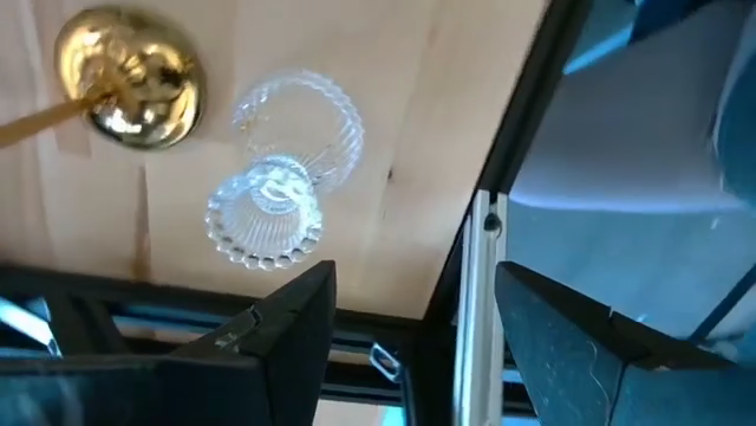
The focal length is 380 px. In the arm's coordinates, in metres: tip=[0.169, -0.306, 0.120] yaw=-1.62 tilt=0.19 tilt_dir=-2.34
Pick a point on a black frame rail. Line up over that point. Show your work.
Black frame rail: at (516, 140)
Going straight down, the gripper lands at: (369, 155)
Error right in the picture ≈ 0.083 m
Error up in the picture ≈ 0.007 m
Picture right, in the arm's axes = (cos(yaw), sin(yaw)) = (cos(-1.62), sin(-1.62)) = (-0.049, -0.999)
Picture up, in the arm's axes = (-sin(yaw), cos(yaw)) = (0.999, -0.049)
Move = error right × picture right + error up × picture up = 0.083 × (-0.049, -0.999) + 0.007 × (0.999, -0.049) = (0.003, -0.083) m
Target = tip + move = (0.169, -0.306) + (0.003, -0.083) = (0.172, -0.389) m
Distance to move = √(0.003² + (-0.083)²) = 0.083 m
Lined up before the move (within 0.02 m)? 0.083 ≥ 0.02, so no
